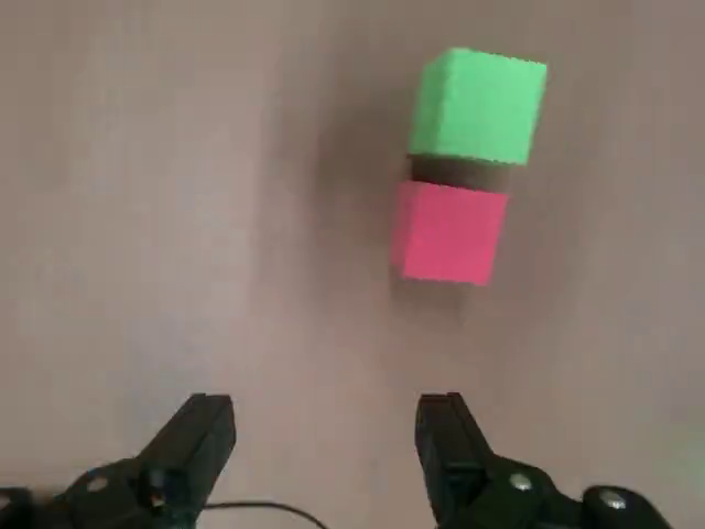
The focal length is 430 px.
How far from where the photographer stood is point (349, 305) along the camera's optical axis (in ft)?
1.102

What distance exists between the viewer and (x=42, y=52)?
268 millimetres

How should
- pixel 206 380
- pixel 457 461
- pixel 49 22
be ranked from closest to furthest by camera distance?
pixel 457 461 < pixel 49 22 < pixel 206 380

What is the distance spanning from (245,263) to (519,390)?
25.9cm

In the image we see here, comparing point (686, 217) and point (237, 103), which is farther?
point (686, 217)

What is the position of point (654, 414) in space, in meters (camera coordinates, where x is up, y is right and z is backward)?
(-0.139, 0.285, -0.402)

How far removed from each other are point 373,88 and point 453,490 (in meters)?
0.269

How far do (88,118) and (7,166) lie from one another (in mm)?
63

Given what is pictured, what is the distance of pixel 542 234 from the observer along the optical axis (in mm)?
342

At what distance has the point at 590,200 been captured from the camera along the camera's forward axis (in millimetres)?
341

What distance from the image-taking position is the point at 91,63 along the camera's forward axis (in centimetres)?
27.3

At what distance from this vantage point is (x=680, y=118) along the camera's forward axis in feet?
1.095

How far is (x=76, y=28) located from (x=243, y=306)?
0.693 feet

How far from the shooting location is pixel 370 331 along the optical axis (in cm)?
34.3

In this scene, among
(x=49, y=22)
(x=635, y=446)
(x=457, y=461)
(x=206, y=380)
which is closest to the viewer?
(x=457, y=461)

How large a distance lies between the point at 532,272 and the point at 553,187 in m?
0.070

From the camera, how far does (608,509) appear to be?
0.273 feet

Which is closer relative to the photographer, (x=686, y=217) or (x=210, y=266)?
(x=210, y=266)

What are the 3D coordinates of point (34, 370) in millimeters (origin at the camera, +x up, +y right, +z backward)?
(-76, -240, -316)

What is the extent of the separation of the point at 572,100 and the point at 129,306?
366 mm

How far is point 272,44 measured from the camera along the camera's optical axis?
284 millimetres

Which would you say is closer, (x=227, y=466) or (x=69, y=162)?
(x=69, y=162)

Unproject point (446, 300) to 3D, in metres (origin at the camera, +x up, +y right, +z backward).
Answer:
(-0.025, 0.073, -0.345)
